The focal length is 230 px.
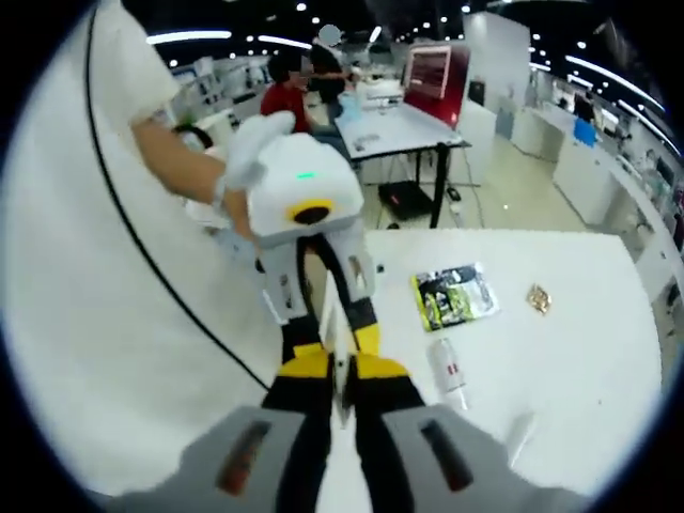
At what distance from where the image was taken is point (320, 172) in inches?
4.40

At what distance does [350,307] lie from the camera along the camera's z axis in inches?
6.59

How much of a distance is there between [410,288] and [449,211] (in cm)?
146.6

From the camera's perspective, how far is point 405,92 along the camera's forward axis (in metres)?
0.579

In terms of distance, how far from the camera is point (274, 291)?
16.1cm

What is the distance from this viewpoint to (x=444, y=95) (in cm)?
39.2

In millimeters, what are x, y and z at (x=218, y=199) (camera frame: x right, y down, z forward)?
(-129, -57, 201)

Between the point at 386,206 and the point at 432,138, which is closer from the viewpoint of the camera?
the point at 432,138

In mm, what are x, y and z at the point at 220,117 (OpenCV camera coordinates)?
(-1891, -2115, 2593)

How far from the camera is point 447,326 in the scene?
33.7cm

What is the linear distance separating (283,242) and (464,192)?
2.026 m

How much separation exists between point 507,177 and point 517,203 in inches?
19.89

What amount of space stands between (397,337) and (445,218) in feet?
4.785

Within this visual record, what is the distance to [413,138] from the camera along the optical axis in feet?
1.432

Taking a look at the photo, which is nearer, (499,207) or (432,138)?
(432,138)

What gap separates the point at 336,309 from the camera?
11.2cm

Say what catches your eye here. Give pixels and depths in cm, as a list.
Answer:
- tube (340, 331): 10.5 cm

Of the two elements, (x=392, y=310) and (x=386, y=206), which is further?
(x=386, y=206)
